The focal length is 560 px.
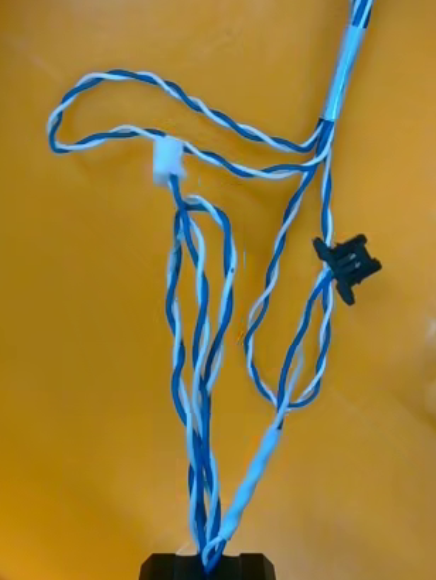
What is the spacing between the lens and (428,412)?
0.477ft

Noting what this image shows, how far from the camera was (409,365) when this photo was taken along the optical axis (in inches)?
5.62

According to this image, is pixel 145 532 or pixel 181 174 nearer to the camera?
pixel 181 174

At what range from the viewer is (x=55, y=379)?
152 mm

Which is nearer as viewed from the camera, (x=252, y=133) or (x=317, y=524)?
(x=252, y=133)

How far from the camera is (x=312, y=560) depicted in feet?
0.526

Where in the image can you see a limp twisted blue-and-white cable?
(184, 272)

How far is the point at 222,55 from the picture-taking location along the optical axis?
12.8 cm

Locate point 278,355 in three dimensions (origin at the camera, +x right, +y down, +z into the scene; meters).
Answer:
(0.016, 0.017, 0.145)

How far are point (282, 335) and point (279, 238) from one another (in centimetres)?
2.5

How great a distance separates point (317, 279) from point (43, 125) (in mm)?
77

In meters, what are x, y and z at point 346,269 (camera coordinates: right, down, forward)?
(0.031, -0.005, 0.137)

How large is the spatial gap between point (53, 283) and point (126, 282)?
2.0 cm

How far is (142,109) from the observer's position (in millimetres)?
132

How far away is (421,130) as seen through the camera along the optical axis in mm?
128

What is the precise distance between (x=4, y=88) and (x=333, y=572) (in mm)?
158

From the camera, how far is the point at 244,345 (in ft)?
0.475
